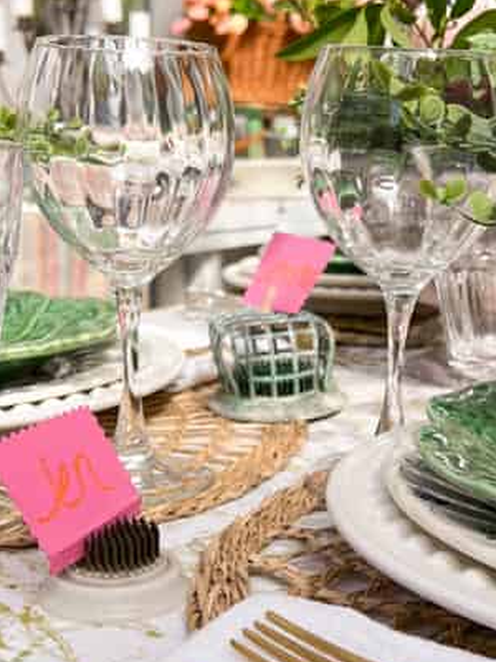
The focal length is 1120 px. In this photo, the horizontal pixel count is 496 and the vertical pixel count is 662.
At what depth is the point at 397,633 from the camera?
0.40m

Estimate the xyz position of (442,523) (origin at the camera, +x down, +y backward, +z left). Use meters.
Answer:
(0.08, -0.47, -0.08)

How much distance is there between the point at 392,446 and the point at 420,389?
0.33 meters

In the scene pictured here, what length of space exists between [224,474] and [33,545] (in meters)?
0.14

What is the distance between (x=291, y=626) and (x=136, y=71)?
35 centimetres

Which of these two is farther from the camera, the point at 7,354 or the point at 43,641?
the point at 7,354

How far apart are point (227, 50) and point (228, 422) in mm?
1876

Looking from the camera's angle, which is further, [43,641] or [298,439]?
[298,439]

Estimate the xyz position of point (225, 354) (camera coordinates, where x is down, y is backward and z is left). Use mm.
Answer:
(18, -840, 16)

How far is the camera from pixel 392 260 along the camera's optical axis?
26.2 inches

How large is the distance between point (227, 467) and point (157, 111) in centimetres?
22

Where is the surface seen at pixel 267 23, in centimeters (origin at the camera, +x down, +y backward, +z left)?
(-69, -253, -5)

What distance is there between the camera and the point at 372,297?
3.65 feet

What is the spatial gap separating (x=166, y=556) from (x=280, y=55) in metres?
0.50

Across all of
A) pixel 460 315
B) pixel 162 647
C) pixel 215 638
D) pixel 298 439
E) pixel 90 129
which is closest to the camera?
pixel 215 638

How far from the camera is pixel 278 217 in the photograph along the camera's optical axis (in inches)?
95.9

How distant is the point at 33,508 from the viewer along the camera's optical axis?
53 centimetres

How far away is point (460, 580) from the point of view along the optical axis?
0.43m

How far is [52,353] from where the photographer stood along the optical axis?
757mm

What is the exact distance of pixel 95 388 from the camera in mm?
764

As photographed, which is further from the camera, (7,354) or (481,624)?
(7,354)

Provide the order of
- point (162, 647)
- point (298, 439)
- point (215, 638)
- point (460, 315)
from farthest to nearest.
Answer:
point (460, 315), point (298, 439), point (162, 647), point (215, 638)

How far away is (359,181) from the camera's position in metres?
0.64
